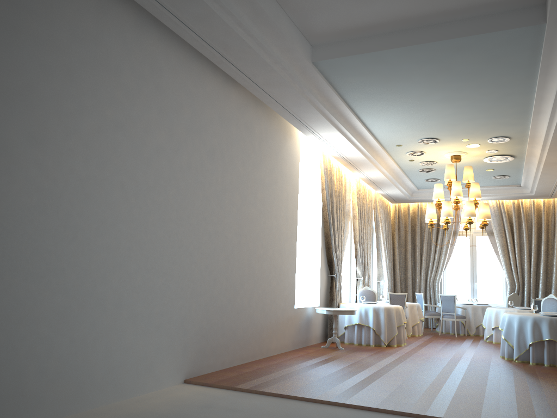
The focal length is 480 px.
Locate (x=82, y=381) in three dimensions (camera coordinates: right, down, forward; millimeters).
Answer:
(-1839, 1620, 4524)

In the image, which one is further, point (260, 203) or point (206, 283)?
point (260, 203)

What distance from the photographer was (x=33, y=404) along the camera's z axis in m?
4.05

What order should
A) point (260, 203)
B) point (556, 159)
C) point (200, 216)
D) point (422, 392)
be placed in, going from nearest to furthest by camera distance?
point (422, 392) < point (200, 216) < point (260, 203) < point (556, 159)

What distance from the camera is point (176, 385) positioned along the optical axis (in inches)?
228

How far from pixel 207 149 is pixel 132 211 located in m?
1.71

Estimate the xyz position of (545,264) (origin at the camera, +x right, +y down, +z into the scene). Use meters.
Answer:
(7.86, 1.64, 14.22)

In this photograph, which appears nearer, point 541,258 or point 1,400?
point 1,400

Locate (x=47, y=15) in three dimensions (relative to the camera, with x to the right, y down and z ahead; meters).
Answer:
(-2.05, -1.72, 4.28)

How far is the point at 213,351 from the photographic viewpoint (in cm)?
656

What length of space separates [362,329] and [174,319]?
18.1 ft

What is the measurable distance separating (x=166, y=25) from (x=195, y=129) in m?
1.34

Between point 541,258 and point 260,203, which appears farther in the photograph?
point 541,258

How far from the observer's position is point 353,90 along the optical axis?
773 cm

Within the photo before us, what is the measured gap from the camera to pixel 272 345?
27.0 feet

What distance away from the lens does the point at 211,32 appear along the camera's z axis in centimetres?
559

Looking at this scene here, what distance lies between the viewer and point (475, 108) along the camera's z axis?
8.28 meters

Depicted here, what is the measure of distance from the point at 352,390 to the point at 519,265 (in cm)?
1084

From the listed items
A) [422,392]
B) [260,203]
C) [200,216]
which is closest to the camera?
[422,392]

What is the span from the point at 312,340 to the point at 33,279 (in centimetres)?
682

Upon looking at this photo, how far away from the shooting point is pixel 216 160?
6774mm

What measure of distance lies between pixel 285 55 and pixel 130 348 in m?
4.12

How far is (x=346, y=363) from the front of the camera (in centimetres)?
768
